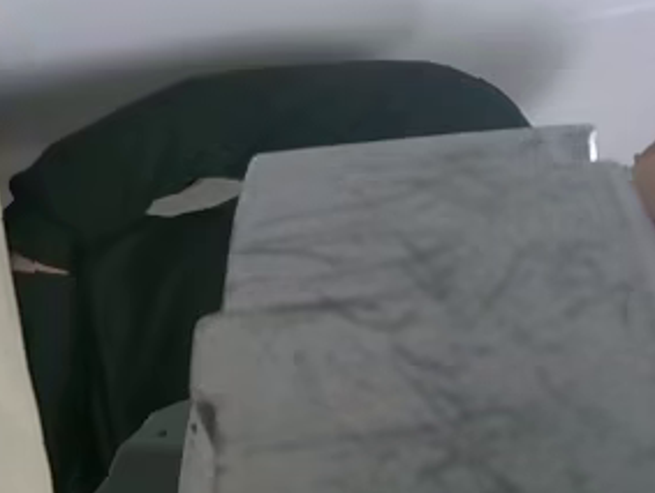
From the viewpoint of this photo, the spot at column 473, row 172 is 8.6 cm away.
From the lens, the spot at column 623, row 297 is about 7.4 cm away.
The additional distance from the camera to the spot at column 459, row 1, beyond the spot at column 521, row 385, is 86.7 cm.
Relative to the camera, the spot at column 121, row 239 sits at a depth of 89.6 cm.
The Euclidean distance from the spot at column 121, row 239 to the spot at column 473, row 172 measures 83.8 cm.
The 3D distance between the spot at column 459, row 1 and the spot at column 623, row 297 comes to 90.3 cm.
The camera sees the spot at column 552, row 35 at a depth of 100.2 cm.
